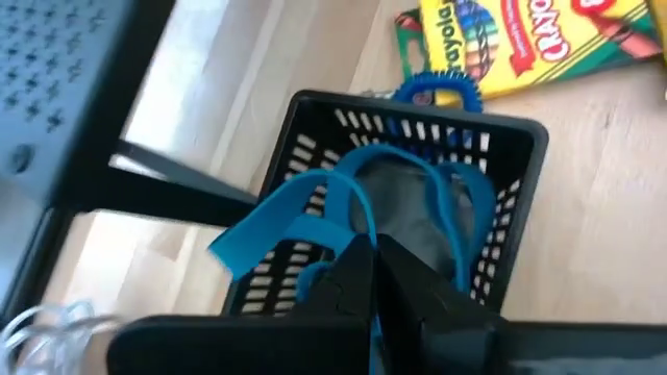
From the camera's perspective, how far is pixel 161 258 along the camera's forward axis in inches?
10.31

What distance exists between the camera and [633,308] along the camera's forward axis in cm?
14.1

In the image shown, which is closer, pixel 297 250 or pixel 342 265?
pixel 342 265

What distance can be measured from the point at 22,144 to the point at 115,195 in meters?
0.031

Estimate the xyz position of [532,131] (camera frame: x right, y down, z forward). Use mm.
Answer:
(72, -22, 124)

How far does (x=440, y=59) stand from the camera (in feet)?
0.623

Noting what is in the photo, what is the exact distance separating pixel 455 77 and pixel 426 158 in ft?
0.153

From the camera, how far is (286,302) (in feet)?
0.623

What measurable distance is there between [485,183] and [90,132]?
15.2cm

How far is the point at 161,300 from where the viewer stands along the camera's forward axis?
10.01 inches

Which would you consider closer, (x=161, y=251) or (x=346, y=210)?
(x=346, y=210)

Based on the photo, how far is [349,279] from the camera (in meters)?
0.073

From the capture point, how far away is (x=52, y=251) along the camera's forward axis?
307 mm

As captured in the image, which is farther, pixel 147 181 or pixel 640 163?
pixel 640 163

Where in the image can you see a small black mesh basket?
(500,168)

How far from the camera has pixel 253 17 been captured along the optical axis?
0.268 metres

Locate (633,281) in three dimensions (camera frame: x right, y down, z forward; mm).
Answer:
(127, 39, 143)

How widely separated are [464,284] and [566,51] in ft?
0.403
